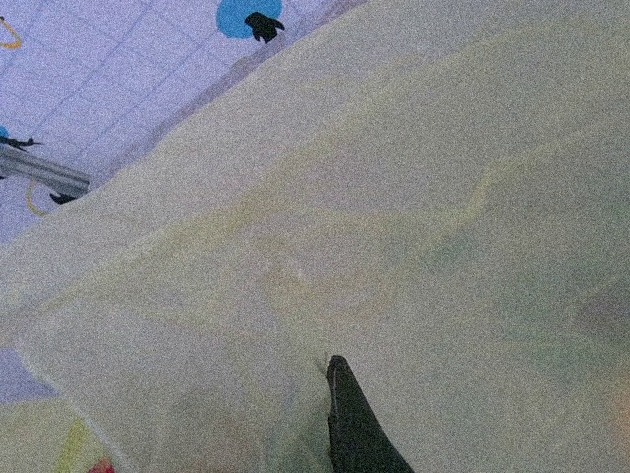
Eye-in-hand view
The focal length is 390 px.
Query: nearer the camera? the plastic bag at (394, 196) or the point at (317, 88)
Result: plastic bag at (394, 196)
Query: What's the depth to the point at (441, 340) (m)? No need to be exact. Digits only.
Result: 0.23
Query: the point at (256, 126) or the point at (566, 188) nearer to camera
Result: point at (566, 188)
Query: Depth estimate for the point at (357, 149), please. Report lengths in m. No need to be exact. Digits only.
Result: 0.31
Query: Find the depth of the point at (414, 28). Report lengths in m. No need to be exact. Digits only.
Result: 0.31
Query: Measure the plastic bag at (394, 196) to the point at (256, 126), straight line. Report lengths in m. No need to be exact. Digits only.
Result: 0.19
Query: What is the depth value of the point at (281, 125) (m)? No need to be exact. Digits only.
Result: 0.38
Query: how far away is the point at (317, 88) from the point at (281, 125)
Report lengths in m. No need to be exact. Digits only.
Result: 0.05
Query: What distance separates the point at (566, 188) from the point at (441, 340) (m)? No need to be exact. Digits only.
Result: 0.11
